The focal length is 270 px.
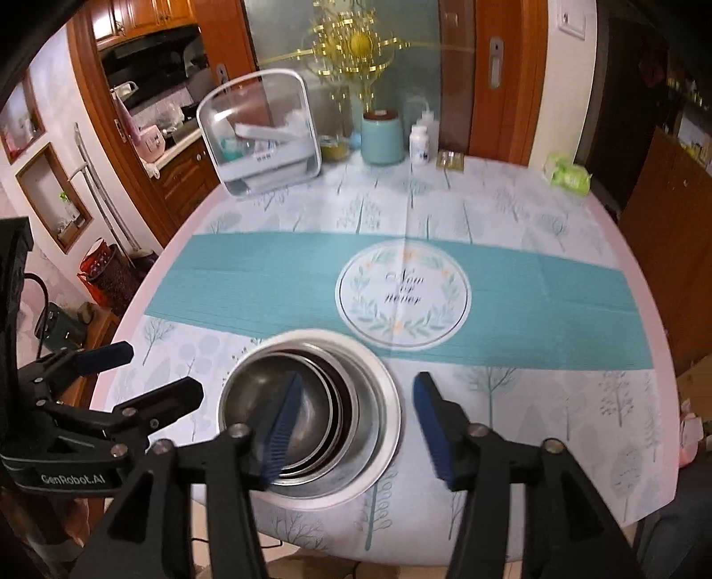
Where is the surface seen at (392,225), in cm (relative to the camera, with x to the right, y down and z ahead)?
(6.5, -15.1, 48.5)

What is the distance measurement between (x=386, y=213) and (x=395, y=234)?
6.6cm

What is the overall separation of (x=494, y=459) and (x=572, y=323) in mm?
401

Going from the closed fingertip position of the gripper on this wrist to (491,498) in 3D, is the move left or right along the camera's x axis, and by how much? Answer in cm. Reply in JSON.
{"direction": "right", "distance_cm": 3.3}

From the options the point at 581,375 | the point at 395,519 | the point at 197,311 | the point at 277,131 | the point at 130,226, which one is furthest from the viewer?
the point at 130,226

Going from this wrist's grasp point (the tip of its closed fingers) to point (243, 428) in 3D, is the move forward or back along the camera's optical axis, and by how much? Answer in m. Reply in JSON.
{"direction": "back", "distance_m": 0.052}

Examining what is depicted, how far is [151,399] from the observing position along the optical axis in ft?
0.303

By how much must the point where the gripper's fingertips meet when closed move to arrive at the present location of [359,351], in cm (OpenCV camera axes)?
(0.2, 1.8, 20.0)

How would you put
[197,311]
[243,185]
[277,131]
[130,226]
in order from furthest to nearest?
[130,226] → [243,185] → [277,131] → [197,311]

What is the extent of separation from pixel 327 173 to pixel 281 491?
664 mm

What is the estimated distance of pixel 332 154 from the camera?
2.130ft

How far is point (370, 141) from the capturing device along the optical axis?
58.1 cm

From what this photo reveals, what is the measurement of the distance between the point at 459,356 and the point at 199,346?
38.3 cm

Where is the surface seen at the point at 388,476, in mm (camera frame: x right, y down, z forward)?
(35, 187, 258)

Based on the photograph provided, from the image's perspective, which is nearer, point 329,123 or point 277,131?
point 277,131

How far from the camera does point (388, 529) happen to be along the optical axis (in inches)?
8.69

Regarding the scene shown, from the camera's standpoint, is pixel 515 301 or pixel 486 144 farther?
pixel 486 144

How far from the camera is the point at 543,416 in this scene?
26.6 cm

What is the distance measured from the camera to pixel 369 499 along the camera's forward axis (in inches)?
9.62

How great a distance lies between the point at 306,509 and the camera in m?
0.229

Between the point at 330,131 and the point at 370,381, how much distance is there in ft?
2.449

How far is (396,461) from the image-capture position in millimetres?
267

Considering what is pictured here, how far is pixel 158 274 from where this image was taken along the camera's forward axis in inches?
19.31

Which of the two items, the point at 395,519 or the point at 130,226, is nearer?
the point at 395,519

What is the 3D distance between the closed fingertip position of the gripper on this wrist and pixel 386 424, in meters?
0.175

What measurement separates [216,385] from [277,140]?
1.666 feet

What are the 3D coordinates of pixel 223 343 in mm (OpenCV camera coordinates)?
(-202, 56, 375)
